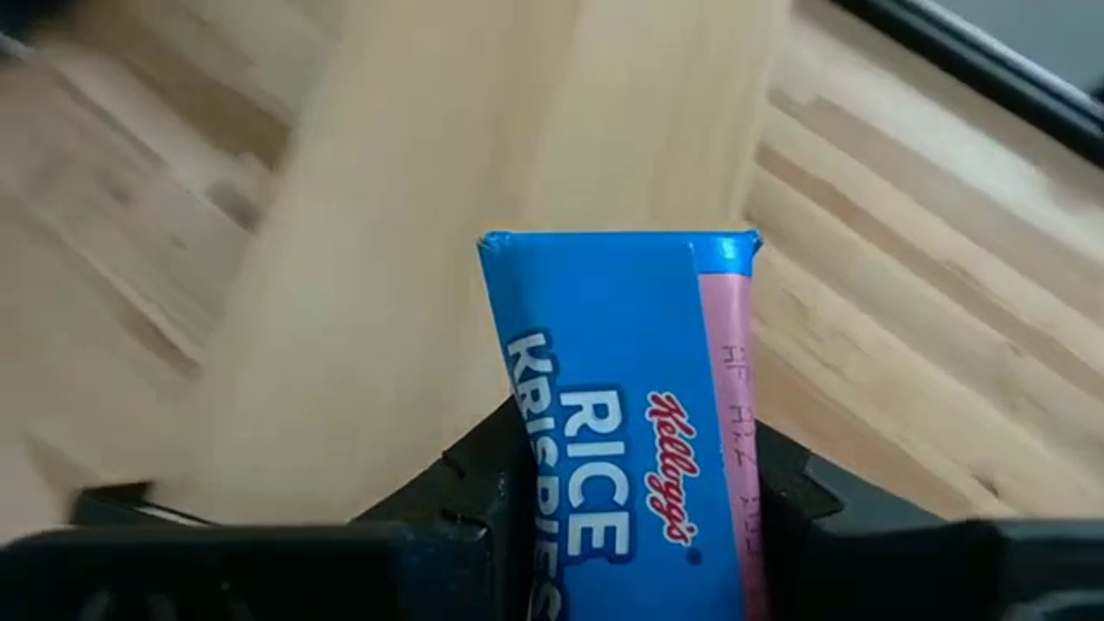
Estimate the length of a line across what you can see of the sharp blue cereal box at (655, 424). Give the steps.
Actual span ~ 2.9 cm
Edges: (526, 428), (756, 422)
Span in the image = sqrt((756 - 526)**2 + (428 - 422)**2) = 230 px
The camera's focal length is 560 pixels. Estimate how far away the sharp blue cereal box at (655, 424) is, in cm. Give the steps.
Distance from the camera = focal length * actual span / span in the image = 560 * 2.9 / 230 = 7.1 cm
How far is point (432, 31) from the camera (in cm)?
25.5
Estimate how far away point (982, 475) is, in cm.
34.7
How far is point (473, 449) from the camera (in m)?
0.076
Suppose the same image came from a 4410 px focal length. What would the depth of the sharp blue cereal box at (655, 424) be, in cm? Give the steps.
Distance from the camera = focal length * actual span / span in the image = 4410 * 2.9 / 230 = 55.6 cm
